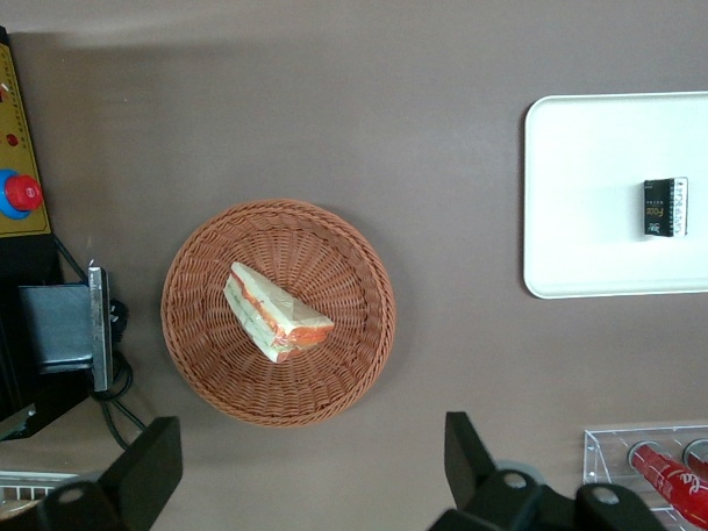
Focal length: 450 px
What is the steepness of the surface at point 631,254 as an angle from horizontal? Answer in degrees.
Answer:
1
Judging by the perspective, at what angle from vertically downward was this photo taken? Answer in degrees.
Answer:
8
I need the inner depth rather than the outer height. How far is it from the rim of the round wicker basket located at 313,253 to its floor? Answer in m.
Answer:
0.051
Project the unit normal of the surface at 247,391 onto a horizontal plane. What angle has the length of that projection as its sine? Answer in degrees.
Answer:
48
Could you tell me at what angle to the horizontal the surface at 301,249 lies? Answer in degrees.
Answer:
7
